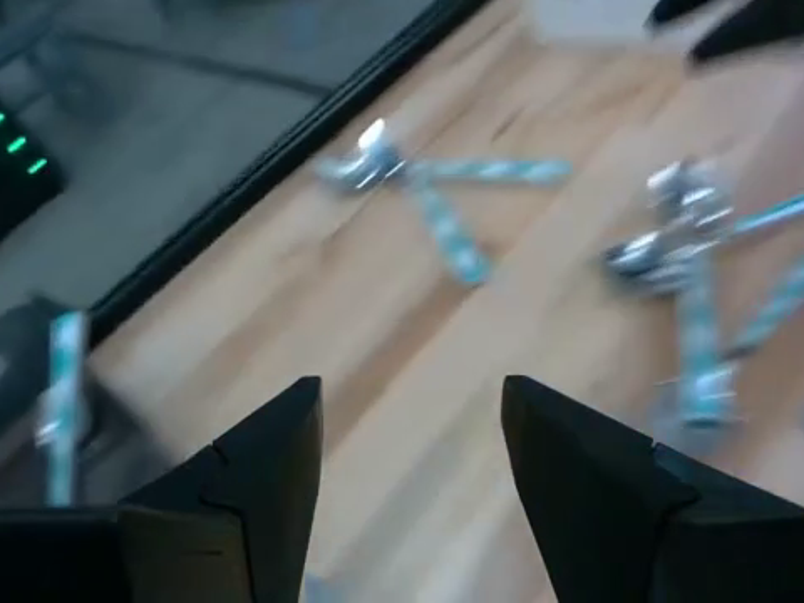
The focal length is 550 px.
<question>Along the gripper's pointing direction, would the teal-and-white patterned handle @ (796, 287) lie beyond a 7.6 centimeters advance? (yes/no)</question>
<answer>Yes.</answer>
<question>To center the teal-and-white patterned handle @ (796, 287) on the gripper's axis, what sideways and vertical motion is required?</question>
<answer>230 millimeters right, 37 millimeters down.</answer>
